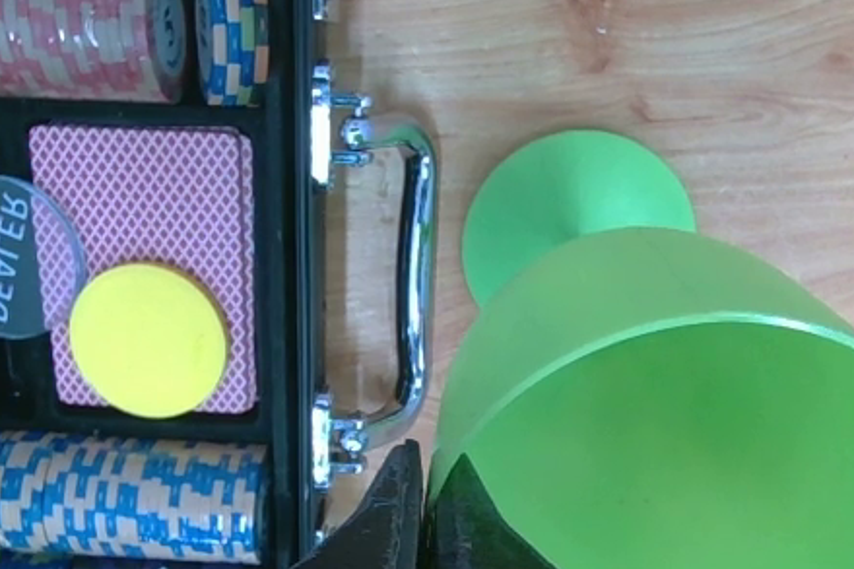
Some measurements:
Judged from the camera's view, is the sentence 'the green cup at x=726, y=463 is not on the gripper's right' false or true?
false
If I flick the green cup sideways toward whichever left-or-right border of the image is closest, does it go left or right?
right
